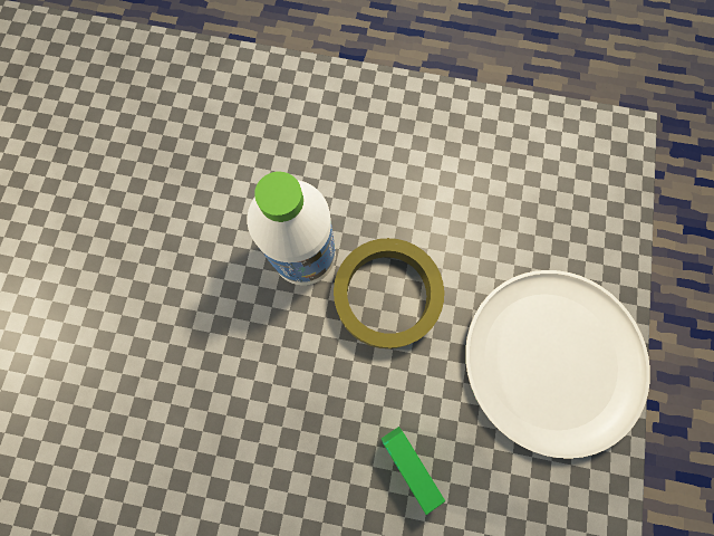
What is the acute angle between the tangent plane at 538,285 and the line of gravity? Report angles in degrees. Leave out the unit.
67

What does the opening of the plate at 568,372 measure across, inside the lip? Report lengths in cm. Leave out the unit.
15.8

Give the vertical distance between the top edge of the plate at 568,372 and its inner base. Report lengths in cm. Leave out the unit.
1.3

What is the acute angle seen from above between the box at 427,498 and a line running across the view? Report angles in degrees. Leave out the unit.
58

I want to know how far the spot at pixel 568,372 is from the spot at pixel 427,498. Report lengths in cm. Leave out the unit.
17.2

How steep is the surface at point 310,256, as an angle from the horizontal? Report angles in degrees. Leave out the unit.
89

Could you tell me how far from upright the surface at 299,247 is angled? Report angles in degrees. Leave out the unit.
31

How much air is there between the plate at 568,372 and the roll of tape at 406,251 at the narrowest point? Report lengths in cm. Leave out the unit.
3.0

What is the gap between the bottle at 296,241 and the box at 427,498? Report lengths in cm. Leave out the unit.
15.2

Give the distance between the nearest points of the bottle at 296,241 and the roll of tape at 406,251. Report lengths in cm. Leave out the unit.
0.9

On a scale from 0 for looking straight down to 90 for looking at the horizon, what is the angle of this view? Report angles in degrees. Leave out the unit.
13

